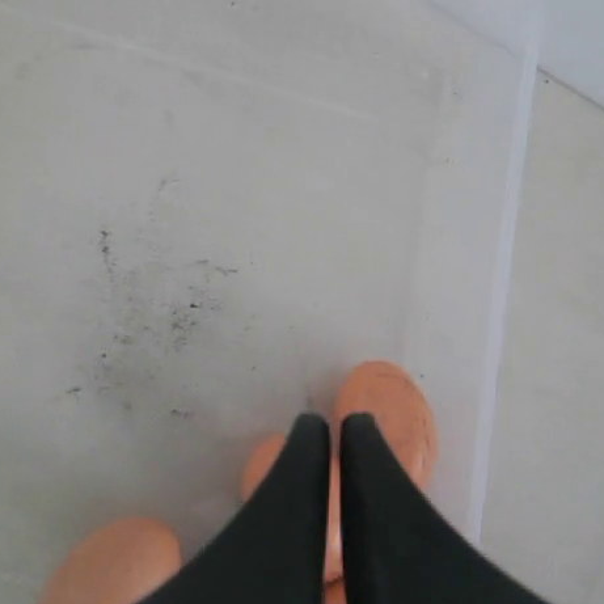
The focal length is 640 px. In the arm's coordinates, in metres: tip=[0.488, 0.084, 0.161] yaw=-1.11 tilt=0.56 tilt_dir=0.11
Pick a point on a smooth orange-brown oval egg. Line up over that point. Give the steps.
Smooth orange-brown oval egg: at (380, 389)
Spot straight below the gripper: (254, 420)
Offset right in the image ~ 0.046 m
Offset up in the image ~ 0.014 m
Image right, in the arm's axes = (cos(yaw), sin(yaw)) = (cos(-1.11), sin(-1.11)) = (0.445, -0.896)
Image up, in the arm's axes = (-sin(yaw), cos(yaw)) = (0.896, 0.445)
Move = offset right * image right + offset up * image up = 0.046 * (0.445, -0.896) + 0.014 * (0.896, 0.445) = (0.033, -0.035) m
Goal = tip + move = (0.488, 0.084) + (0.033, -0.035) = (0.521, 0.049) m
Distance to move = sqrt(0.033**2 + (-0.035)**2) = 0.048 m
Lined up to begin with (within 0.02 m)? 0.048 >= 0.02, so no
